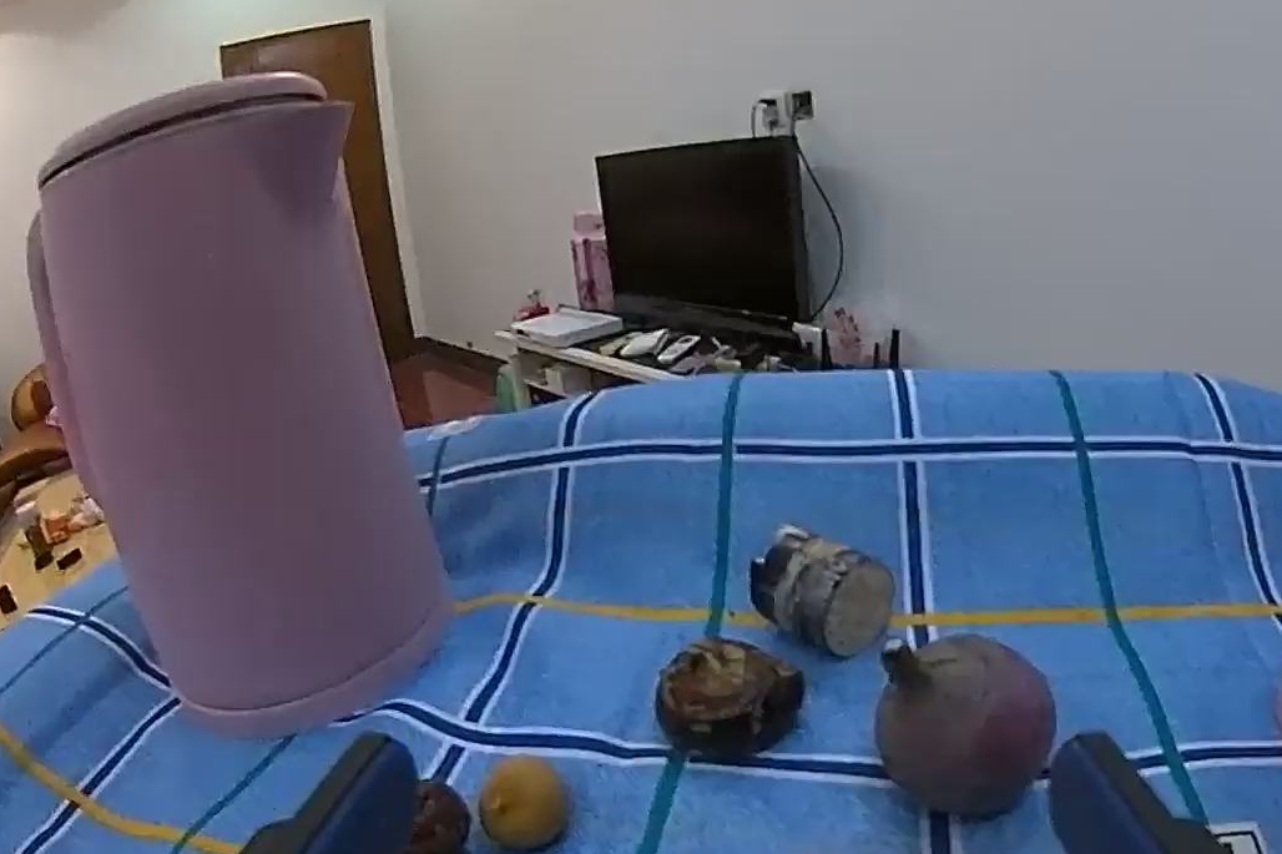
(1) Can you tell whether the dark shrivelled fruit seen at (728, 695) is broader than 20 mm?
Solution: yes
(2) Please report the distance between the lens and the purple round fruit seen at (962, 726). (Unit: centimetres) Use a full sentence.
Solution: The purple round fruit seen at (962, 726) has a depth from the camera of 18.4 cm.
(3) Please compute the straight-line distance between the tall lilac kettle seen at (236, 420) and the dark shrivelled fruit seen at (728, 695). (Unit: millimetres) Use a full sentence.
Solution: From the tall lilac kettle seen at (236, 420) to the dark shrivelled fruit seen at (728, 695) it is 183 mm.
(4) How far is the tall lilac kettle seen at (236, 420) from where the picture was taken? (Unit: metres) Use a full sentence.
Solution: The depth of the tall lilac kettle seen at (236, 420) is 0.211 m.
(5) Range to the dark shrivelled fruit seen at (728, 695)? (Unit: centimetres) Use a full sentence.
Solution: Measured from the camera, the dark shrivelled fruit seen at (728, 695) is 22.3 cm away.
